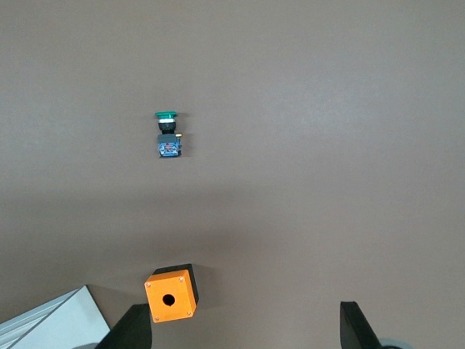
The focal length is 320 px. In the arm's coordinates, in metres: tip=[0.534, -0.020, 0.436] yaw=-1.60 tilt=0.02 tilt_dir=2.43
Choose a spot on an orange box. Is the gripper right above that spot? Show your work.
Orange box: pixel (171, 285)
Where the gripper would land: (261, 191)
Error right in the image ~ -0.161 m
Error up in the image ~ -0.156 m
Image right, in the arm's axes = (cos(yaw), sin(yaw)) = (cos(-1.60), sin(-1.60)) = (-0.029, -1.000)
Image up, in the arm's axes = (-sin(yaw), cos(yaw)) = (1.000, -0.029)
Move = error right * image right + error up * image up = -0.161 * (-0.029, -1.000) + (-0.156) * (1.000, -0.029) = (-0.151, 0.166) m
New position = tip + move = (0.534, -0.020) + (-0.151, 0.166) = (0.383, 0.146) m
Distance to move = sqrt((-0.151)**2 + 0.166**2) = 0.224 m
Lined up (within 0.02 m)? 0.224 >= 0.02, so no
